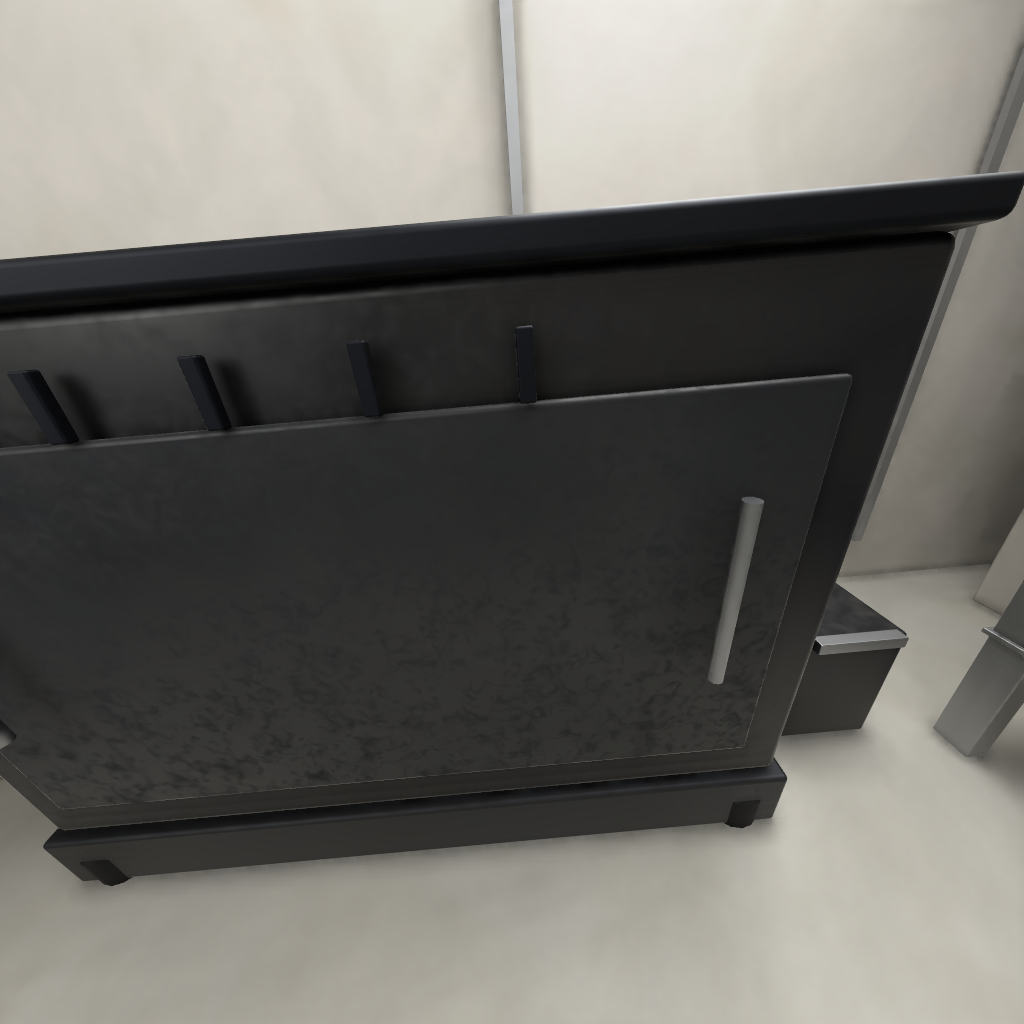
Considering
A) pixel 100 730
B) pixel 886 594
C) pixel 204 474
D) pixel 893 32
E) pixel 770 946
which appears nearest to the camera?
pixel 204 474

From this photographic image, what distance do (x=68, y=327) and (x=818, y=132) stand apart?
5.357ft

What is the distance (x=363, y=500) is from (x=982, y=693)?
57.38 inches

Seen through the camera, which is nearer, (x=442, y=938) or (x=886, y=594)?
(x=442, y=938)

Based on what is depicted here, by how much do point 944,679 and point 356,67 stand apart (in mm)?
2348

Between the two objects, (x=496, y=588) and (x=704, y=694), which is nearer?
(x=496, y=588)

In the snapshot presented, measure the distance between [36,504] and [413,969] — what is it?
983mm

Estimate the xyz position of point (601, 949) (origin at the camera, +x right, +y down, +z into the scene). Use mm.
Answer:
(168, 822, 690)

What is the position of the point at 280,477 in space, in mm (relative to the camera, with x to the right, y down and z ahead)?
(-288, -43, 456)

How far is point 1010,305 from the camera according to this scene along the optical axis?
3.842ft

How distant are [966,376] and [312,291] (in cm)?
198.8

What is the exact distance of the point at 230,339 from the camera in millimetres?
410

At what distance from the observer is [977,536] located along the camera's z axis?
1.540 m

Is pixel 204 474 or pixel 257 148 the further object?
pixel 257 148

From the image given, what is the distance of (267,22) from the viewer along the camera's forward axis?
0.854 m

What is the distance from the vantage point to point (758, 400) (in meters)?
0.440

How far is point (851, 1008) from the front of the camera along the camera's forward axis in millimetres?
610

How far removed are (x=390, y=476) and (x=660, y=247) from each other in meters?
0.390

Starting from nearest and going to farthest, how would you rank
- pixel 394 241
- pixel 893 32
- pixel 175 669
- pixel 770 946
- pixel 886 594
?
pixel 394 241 < pixel 175 669 < pixel 770 946 < pixel 893 32 < pixel 886 594

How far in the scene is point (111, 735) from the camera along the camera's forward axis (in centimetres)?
63.8

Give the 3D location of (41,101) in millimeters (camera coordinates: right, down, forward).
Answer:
(-1145, -999, 893)

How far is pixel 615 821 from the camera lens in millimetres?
822

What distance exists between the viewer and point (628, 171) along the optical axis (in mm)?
993
